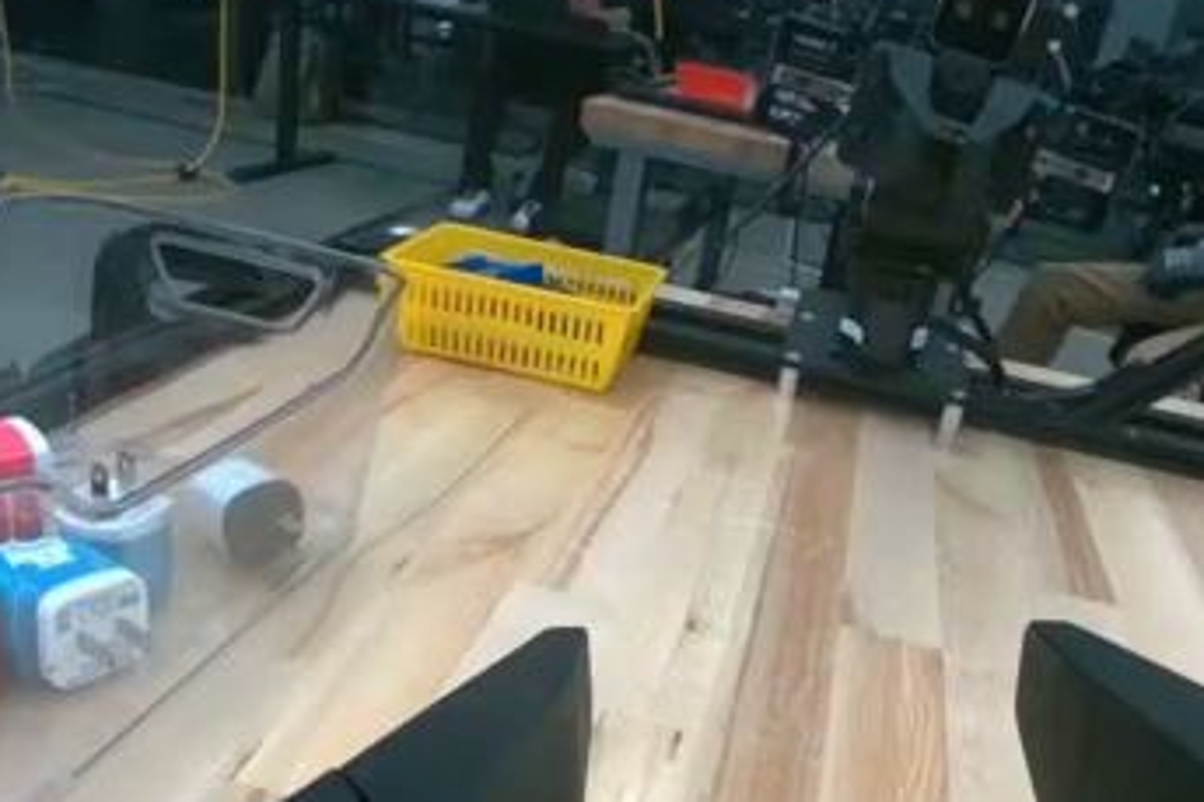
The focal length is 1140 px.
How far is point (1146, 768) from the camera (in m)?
0.082
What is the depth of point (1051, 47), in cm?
55.0
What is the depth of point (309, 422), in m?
0.412
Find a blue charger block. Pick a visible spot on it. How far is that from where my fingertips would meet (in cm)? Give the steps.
Where the fingertips would meet: at (822, 676), depth ≈ 11.0 cm
Blue charger block: at (68, 600), depth ≈ 33.3 cm
Forward = object depth − fingertip depth = 33.3 − 11.0 = 22.3 cm
Right of the fingertips ≈ -20.2 cm
Down from the fingertips ≈ 1.7 cm
Straight-line distance = √(forward² + right² + down²) = √(22.3² + (-20.2)² + 1.7²) = 30.1 cm
